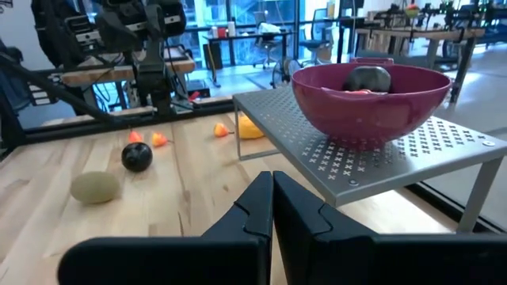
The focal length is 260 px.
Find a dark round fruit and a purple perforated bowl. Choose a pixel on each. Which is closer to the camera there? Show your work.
Dark round fruit: pixel (136, 153), depth ~ 49.3 cm
Purple perforated bowl: pixel (365, 119), depth ~ 21.6 cm
Depths: 21.6 < 49.3
Closer: purple perforated bowl
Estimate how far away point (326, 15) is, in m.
4.413
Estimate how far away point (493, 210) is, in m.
0.365
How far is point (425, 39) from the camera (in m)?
3.088
